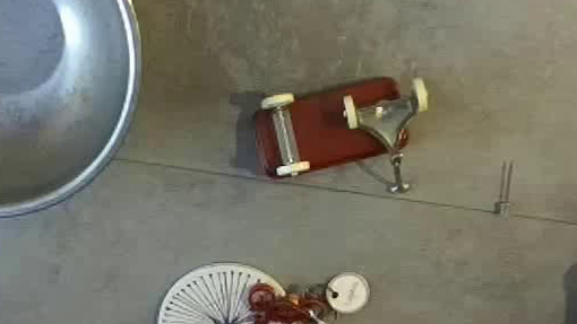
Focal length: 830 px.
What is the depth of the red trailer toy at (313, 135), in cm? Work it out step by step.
True size ≈ 9.8 cm
Edge pixels: (256, 135), (407, 135)
Size in the image = 407 - 256 = 151 px
Distance = focal length * true size / size in the image = 830 * 9.8 / 151 = 53.9 cm
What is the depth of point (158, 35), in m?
0.542
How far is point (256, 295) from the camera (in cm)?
60.7
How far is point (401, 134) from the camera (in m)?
0.540
